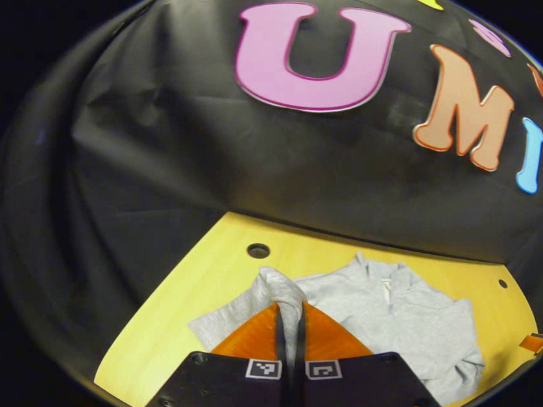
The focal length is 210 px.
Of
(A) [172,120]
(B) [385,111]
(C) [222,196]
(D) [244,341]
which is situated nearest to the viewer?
(D) [244,341]

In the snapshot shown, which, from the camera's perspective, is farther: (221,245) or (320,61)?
(221,245)

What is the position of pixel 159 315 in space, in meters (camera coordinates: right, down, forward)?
(-0.198, 0.209, 0.265)

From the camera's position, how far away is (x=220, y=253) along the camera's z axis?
44.1 cm

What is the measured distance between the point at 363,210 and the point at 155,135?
1.840 ft

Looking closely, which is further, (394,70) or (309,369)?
(394,70)

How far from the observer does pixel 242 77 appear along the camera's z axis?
34.8 centimetres

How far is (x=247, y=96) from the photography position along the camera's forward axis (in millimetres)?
373

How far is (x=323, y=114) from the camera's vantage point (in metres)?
0.370

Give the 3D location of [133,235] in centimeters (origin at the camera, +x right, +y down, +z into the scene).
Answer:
(-42.2, 10.1, 52.2)

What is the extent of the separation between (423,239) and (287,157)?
17.97 inches

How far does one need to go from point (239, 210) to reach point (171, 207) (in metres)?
0.202

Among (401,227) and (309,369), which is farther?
(401,227)

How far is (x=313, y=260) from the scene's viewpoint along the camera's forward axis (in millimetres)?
451

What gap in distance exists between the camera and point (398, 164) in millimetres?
393

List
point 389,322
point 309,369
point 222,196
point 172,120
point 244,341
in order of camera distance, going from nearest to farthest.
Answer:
point 309,369, point 244,341, point 389,322, point 172,120, point 222,196

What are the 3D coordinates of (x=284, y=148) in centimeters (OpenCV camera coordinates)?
(2.6, -13.3, 42.9)

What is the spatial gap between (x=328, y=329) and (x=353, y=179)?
1.332 ft

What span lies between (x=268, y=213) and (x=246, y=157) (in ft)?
0.587

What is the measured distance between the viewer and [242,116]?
40.1 centimetres

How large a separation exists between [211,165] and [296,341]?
0.464 meters

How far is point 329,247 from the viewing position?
504 mm

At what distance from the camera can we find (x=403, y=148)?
37.0cm
